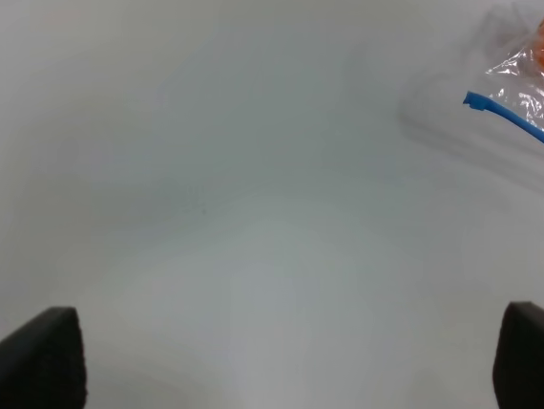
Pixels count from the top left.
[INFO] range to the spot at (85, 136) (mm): 475
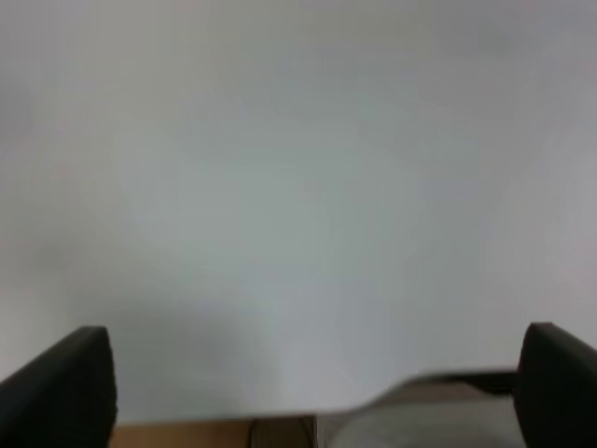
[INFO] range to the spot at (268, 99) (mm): 305
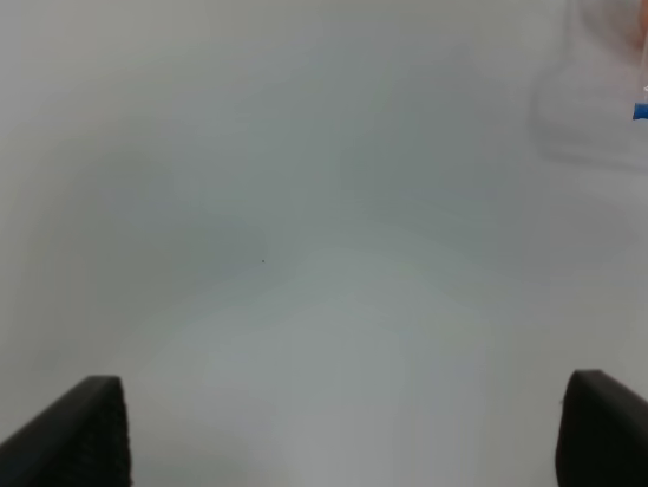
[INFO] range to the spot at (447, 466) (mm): 377
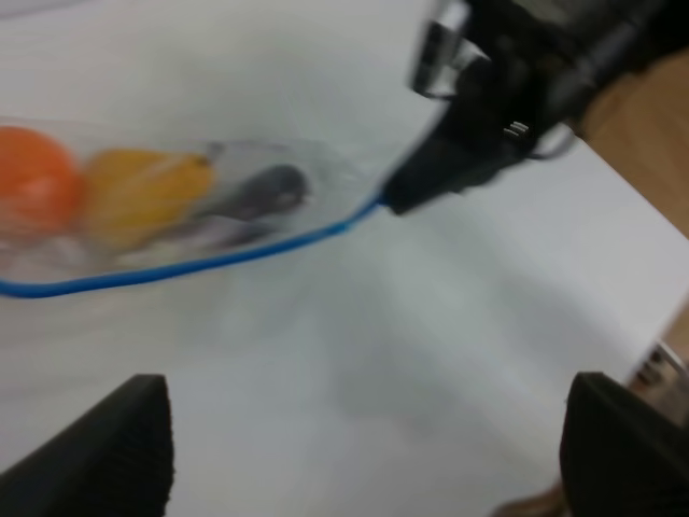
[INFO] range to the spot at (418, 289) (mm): 534
